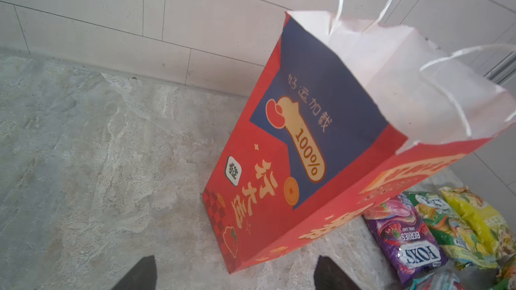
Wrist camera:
How far across, left or right, is the bag seen at <307, 168> from the jaws? Right 0.05 meters
